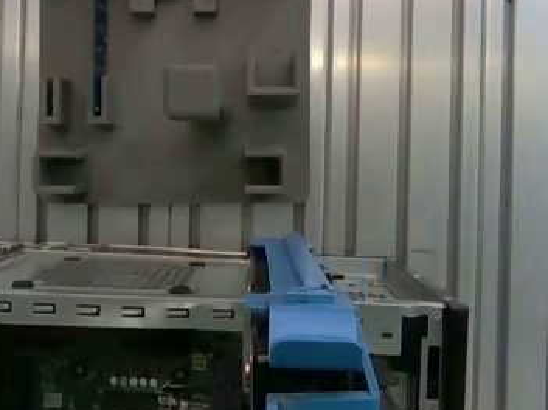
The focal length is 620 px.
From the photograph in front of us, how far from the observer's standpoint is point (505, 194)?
1.585ft

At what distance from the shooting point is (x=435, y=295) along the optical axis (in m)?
0.333

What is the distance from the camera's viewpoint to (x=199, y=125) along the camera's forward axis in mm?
465

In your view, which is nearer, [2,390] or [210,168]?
[2,390]

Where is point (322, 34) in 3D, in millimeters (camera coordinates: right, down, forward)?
(38, -133, 473)

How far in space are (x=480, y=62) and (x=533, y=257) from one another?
157mm

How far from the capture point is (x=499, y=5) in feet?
1.556

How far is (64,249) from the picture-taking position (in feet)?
1.459

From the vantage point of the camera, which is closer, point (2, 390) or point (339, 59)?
point (2, 390)

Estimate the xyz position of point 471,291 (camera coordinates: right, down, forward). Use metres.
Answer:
(0.153, 0.066, 0.488)

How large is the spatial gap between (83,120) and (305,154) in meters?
0.171

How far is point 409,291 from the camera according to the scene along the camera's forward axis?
1.163ft

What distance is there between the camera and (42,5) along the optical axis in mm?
457

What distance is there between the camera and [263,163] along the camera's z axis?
0.444m

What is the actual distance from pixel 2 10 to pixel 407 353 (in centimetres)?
39.0

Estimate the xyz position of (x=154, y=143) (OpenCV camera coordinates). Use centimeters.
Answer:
(-9.1, -4.7, 46.5)

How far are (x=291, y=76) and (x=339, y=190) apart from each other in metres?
0.095

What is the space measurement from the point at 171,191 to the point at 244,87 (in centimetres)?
9.7

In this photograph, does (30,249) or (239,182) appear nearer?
(30,249)

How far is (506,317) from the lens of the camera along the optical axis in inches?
19.29

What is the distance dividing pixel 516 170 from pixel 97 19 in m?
0.339
